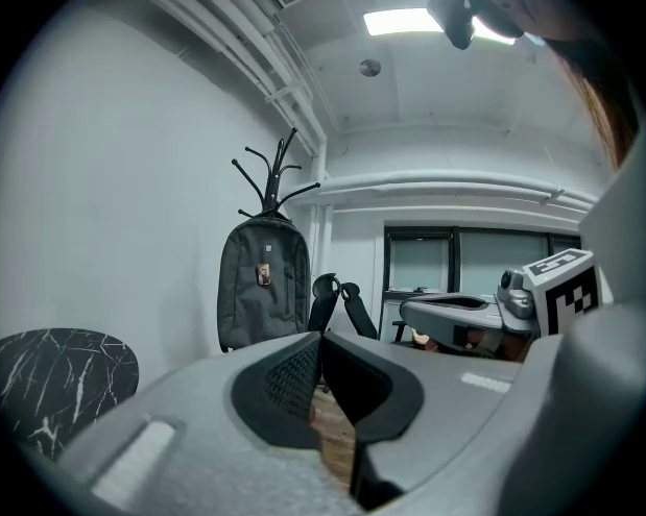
- 3D distance between the spot at (385,156) and the backpack at (263,284) (cm): 202.2
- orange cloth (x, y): Can't see any orange cloth
- further back: the spot at (375,216) or the spot at (239,172): spot at (375,216)
- the spot at (293,247) depth from viewpoint (cm): 55.8
